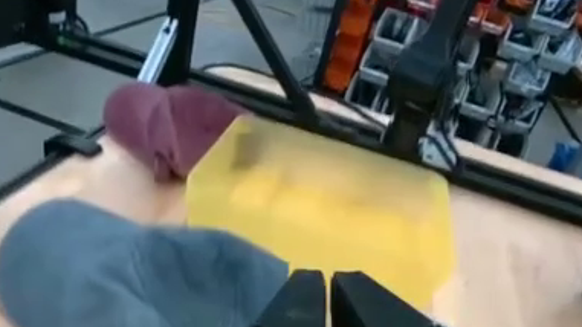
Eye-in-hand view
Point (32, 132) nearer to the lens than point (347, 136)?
no
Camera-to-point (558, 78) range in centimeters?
187
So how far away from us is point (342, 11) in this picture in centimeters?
224
